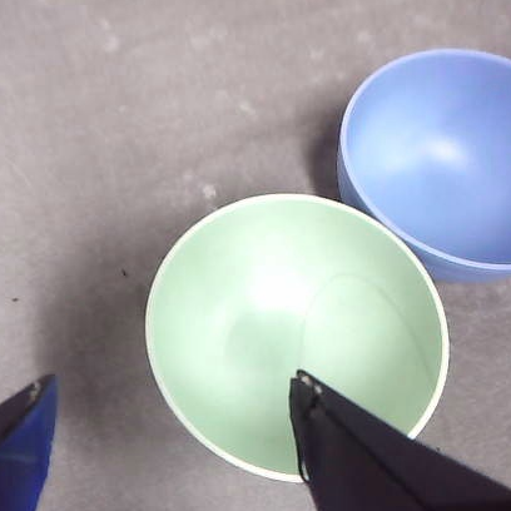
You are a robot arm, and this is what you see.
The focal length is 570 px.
> How far forward, along the gripper's axis, is the green bowl @ column 297, row 331 from the tips of the jaws?
8.5in.
> What is the up/down distance the TCP must travel in the tool frame to align with the blue bowl @ column 460, row 164?
Up 0.2in.
> The blue bowl @ column 460, row 164 left of the gripper?
No.
> how far left-right is the green bowl @ column 297, row 331 relative to the hand
Right 3.0in.
> What distance along the pointing axis separates the jaws from the blue bowl @ column 460, row 164?
11.4in.
